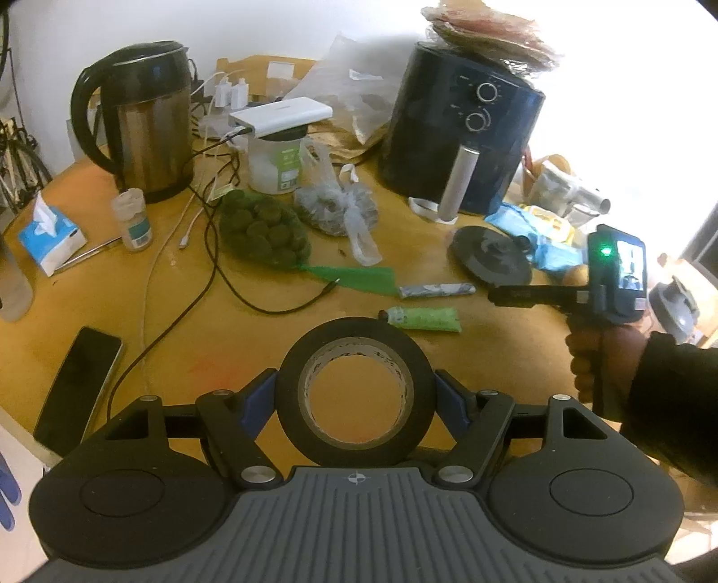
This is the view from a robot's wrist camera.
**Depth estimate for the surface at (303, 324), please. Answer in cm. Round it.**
About 33 cm.

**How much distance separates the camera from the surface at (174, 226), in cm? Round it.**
About 38 cm.

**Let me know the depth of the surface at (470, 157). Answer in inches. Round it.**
About 16 in.

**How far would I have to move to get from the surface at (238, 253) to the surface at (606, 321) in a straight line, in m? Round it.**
About 0.38 m.

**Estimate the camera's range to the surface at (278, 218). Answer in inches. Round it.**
About 15 in.

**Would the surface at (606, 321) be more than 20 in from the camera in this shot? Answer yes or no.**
No.

